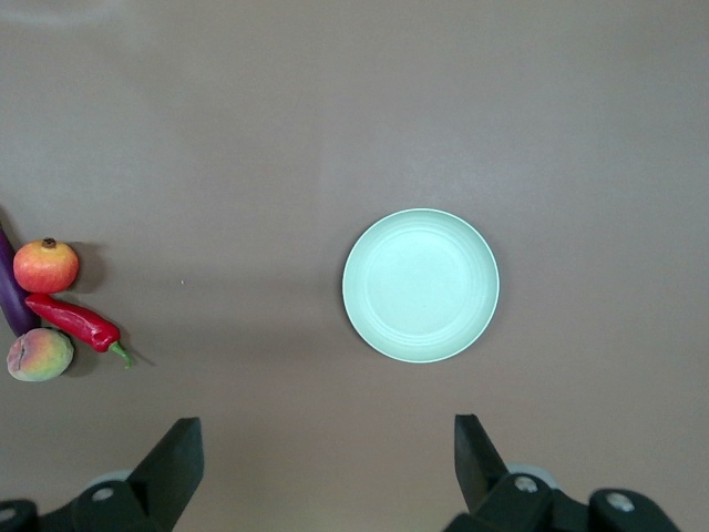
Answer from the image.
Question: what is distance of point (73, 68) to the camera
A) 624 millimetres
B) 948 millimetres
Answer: A) 624 millimetres

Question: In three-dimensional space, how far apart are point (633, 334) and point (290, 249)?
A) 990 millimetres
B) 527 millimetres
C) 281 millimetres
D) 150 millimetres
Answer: B) 527 millimetres

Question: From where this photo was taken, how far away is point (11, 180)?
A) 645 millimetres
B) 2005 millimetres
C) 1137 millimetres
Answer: A) 645 millimetres

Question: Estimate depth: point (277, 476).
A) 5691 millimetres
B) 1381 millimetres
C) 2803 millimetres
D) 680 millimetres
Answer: D) 680 millimetres

